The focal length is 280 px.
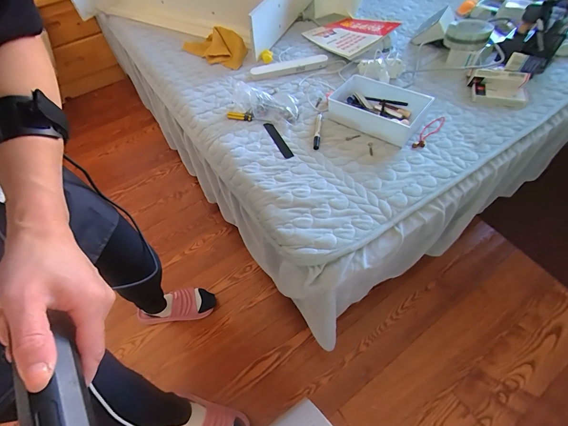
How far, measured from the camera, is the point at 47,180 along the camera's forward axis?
0.24m

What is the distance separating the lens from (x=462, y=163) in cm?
62.6

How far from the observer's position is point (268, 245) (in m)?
0.61

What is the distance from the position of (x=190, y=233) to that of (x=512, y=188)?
1.16 m

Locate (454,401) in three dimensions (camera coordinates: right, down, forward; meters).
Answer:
(0.472, 0.521, 0.767)

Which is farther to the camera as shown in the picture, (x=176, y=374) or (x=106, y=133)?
(x=106, y=133)

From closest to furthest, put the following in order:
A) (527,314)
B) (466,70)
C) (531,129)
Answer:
1. (531,129)
2. (466,70)
3. (527,314)

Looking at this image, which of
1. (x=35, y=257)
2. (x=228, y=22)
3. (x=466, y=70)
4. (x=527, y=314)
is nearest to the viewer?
(x=35, y=257)

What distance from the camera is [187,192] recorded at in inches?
45.76

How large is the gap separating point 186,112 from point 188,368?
0.75 m

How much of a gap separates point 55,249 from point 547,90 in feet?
3.69

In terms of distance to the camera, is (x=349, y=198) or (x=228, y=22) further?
(x=228, y=22)

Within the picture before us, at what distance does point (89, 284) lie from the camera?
217mm

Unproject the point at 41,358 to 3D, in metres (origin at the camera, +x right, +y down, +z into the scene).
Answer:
(-0.157, 0.094, 0.179)

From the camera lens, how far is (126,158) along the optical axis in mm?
1302

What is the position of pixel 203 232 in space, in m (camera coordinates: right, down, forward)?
(-0.309, 0.074, 1.062)

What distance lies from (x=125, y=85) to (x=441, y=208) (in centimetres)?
168.7

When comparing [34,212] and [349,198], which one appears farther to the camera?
[349,198]

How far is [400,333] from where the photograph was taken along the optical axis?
86.5 cm

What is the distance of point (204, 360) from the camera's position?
0.84 m

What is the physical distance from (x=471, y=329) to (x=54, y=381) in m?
1.05

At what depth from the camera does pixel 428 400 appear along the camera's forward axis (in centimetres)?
76.2

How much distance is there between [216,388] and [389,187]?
721 mm
